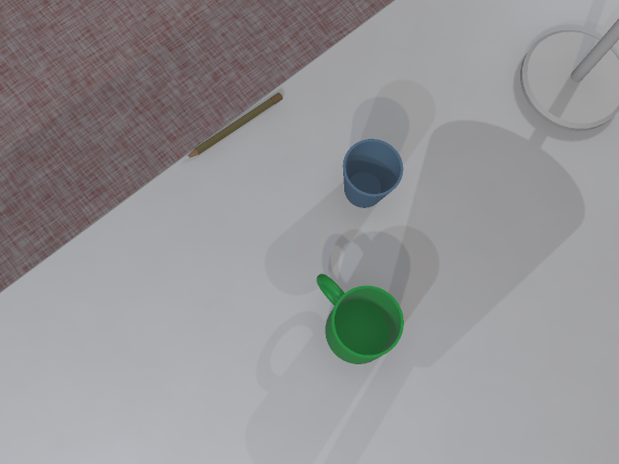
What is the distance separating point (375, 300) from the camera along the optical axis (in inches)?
33.90

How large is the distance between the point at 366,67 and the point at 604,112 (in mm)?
306

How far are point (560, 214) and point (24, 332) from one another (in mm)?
651

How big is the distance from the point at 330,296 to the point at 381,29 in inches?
14.28

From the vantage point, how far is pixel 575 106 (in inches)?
37.26

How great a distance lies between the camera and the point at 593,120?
37.13 inches

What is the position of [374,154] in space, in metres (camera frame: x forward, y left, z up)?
(0.879, -0.076, 0.091)

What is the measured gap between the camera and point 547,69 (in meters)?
0.96

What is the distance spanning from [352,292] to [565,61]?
429 mm

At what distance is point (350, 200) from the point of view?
0.90 m

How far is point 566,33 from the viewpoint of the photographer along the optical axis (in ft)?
3.19

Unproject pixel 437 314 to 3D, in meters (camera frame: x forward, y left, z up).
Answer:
(0.888, -0.151, -0.098)

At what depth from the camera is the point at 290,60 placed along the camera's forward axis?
168.4cm

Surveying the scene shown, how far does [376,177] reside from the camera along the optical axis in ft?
3.02

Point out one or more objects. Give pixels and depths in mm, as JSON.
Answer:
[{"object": "cup", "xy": [370, 171], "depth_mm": 919}, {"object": "pencil", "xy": [236, 125], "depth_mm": 922}, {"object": "mug", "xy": [361, 321], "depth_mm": 877}]
